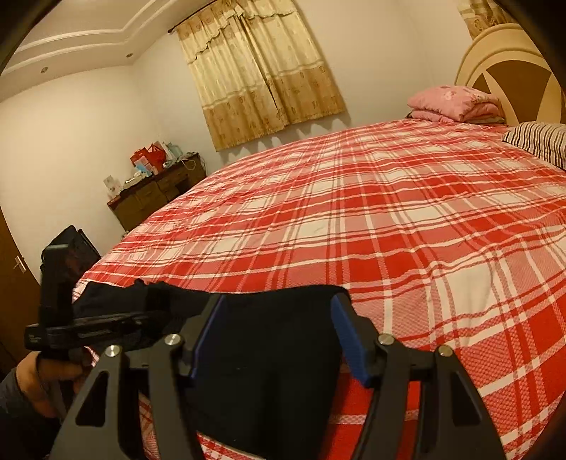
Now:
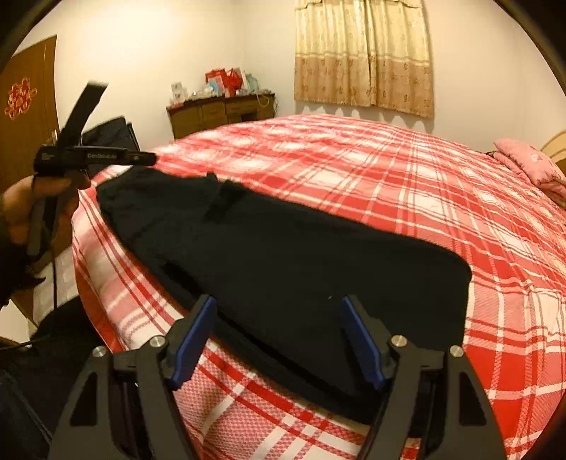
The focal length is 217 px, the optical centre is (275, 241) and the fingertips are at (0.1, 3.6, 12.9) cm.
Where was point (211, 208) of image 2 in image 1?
[148, 322]
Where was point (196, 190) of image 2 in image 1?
[130, 303]
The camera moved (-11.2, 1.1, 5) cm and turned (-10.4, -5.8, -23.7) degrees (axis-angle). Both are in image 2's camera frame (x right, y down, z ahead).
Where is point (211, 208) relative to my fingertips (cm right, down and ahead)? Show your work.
Match in image 1: (148, 322)
Lens distortion: too large to triangulate
Estimated depth ≈ 22.6 cm
Right of the camera ≈ -6.9 cm
Down from the camera ≈ -3.5 cm
Offset = (right, down, depth) - fingertips = (-6.9, -3.5, 22.6) - (0.1, 3.6, 12.9) = (-7.0, -7.1, 9.7) cm
If I closed now, would that point be between the fingertips? no
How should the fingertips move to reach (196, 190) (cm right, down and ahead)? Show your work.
Match in image 1: (130, 303)
Lens distortion: too large to triangulate
Estimated depth ≈ 26.2 cm
Right of the camera ≈ -10.2 cm
Down from the camera ≈ -6.5 cm
Offset = (right, down, depth) - fingertips = (-10.2, -6.5, 26.2) - (0.1, 3.6, 12.9) = (-10.3, -10.1, 13.3) cm
If I closed now, would that point be between the fingertips? no
